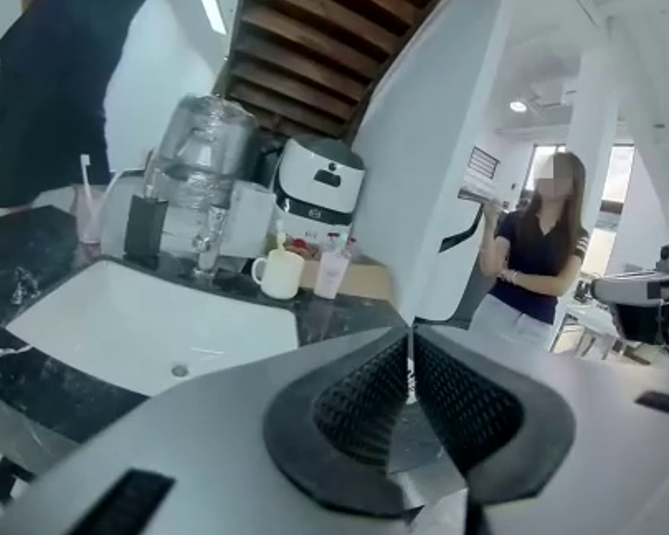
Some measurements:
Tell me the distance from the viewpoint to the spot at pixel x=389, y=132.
1.60 m.
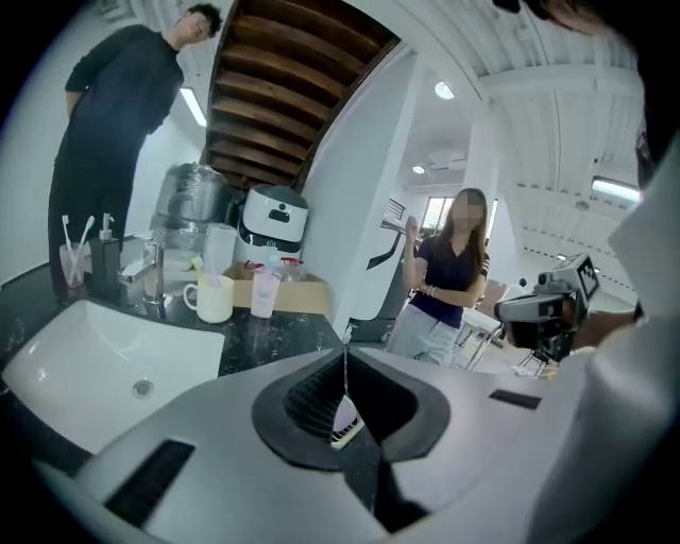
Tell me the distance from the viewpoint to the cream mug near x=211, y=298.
0.29 m.
